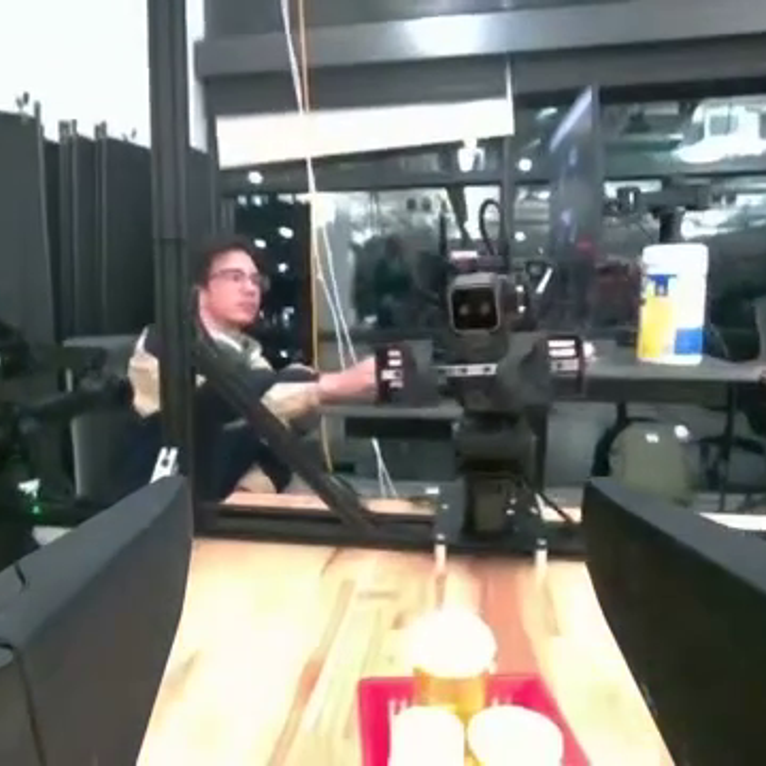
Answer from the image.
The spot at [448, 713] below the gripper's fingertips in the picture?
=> yes
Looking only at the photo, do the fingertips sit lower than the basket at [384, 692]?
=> no
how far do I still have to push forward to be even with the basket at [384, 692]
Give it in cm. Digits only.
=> 23.0
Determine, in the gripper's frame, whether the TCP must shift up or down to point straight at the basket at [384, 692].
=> down
